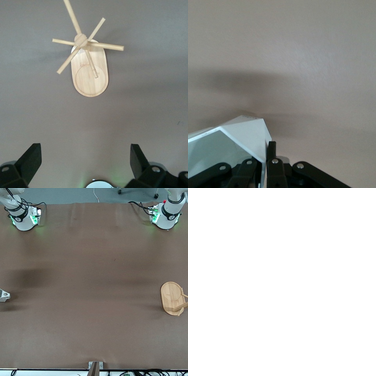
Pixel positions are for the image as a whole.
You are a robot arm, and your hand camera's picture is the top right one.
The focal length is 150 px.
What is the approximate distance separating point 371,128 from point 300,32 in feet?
0.628

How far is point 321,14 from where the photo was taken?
8.78 inches

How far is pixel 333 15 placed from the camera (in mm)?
224

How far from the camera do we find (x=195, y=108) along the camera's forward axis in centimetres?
23.8

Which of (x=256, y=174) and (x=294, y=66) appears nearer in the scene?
(x=256, y=174)

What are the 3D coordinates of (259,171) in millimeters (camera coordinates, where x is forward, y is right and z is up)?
(125, -19, -64)

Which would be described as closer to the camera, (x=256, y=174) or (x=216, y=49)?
(x=256, y=174)

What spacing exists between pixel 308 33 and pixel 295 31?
0.020m

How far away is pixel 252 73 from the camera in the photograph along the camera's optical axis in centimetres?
23.3

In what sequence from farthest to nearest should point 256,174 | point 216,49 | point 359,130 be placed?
point 359,130 → point 216,49 → point 256,174

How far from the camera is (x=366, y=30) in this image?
8.99 inches

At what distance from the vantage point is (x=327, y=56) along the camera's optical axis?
0.232 meters

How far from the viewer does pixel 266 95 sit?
0.238 m

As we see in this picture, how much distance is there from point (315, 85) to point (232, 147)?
0.149 m

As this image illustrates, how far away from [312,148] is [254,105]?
0.120 m

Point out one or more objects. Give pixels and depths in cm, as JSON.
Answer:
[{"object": "cup", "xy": [216, 150], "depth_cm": 17.3}]

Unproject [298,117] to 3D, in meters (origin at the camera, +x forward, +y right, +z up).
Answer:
(0.245, 0.026, -0.037)

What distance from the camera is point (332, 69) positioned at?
0.236m
